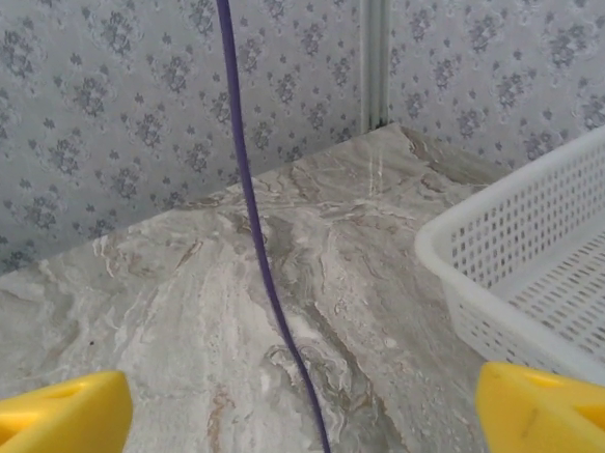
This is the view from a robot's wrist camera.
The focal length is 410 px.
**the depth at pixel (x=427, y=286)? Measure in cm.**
41.1cm

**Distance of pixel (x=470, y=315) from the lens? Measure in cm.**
30.2cm

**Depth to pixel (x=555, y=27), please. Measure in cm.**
48.0cm

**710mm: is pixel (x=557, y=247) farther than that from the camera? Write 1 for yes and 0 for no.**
0

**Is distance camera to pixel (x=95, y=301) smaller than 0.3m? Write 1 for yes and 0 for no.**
0

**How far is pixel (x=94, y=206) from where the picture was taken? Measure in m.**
0.583m

